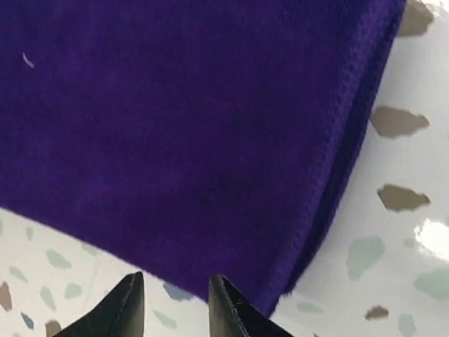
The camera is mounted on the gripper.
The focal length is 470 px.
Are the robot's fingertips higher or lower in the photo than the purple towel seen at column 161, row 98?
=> lower
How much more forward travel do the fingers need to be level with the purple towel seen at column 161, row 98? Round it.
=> 9 cm
